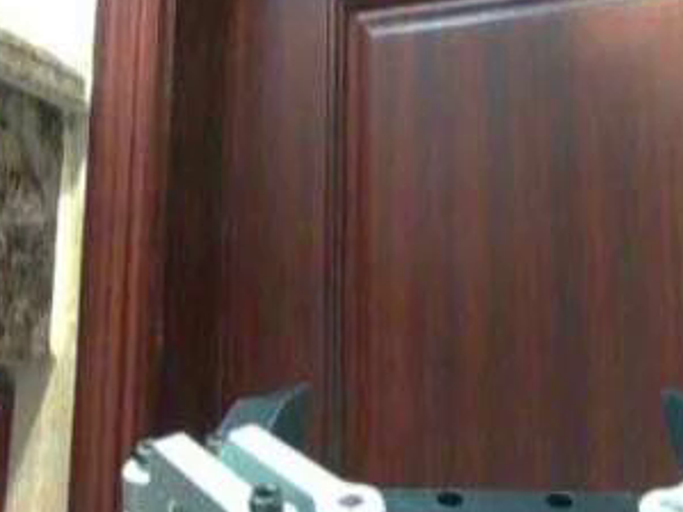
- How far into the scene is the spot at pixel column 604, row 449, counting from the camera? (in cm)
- 63.1 centimeters.
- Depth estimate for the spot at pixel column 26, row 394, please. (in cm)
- 72.3 centimeters.
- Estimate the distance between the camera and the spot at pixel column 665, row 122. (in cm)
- 62.6 centimeters.
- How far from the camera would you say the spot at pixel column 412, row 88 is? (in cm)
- 72.6 centimeters.
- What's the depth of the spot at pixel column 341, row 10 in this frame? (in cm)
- 75.9 centimeters.
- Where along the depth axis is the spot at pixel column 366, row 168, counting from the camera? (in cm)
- 73.8 centimeters.
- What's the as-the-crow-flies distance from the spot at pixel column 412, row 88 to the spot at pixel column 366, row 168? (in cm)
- 7.4 centimeters.
